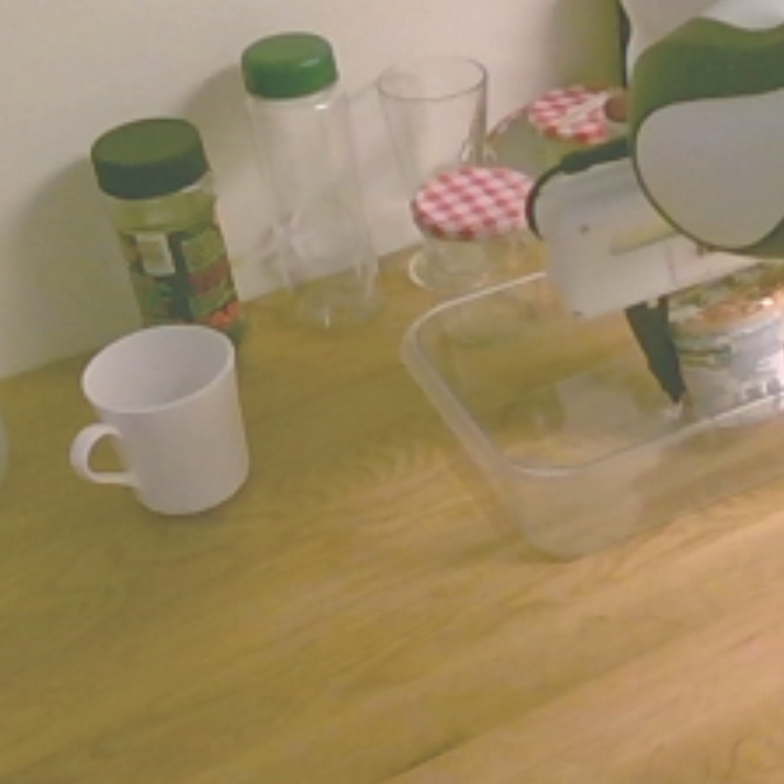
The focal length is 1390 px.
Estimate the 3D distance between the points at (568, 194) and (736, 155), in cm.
19.5
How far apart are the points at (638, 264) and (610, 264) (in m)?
0.016
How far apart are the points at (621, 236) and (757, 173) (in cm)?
20.5
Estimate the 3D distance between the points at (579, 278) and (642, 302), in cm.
5.2
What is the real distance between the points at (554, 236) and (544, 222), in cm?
0.9
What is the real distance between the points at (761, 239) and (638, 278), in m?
0.201
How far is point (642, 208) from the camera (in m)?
0.690
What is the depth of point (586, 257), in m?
0.701
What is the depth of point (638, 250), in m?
0.710
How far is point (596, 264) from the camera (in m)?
0.707
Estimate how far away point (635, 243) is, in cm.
70.8
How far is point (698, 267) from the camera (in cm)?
73.2
